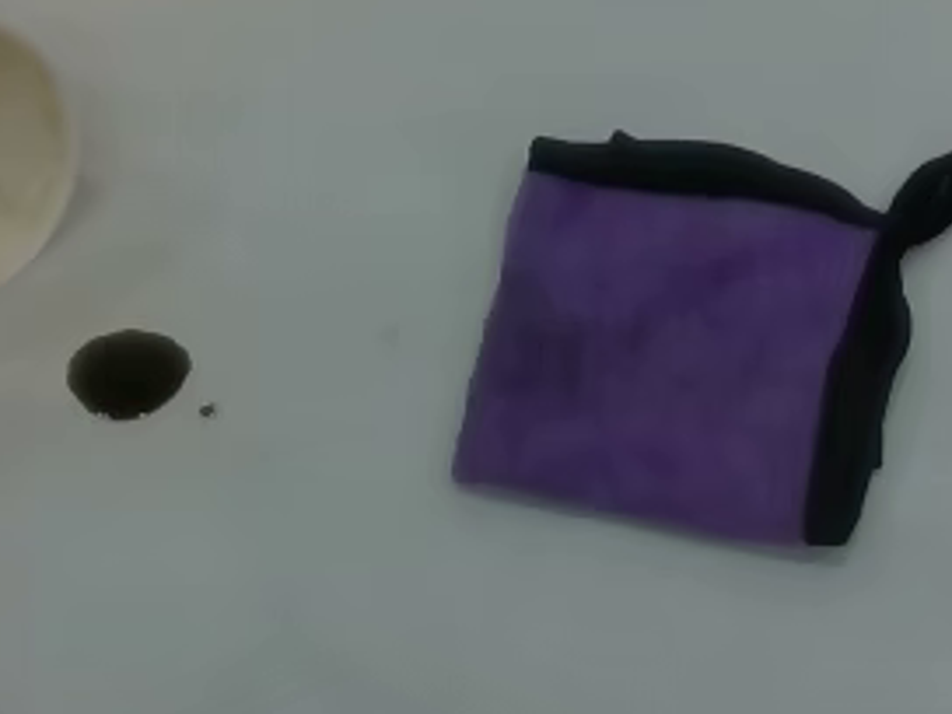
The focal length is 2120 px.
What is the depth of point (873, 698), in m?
0.532
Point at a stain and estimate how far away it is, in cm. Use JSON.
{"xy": [124, 372], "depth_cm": 59.9}
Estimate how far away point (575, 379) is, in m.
0.581
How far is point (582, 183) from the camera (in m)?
0.616
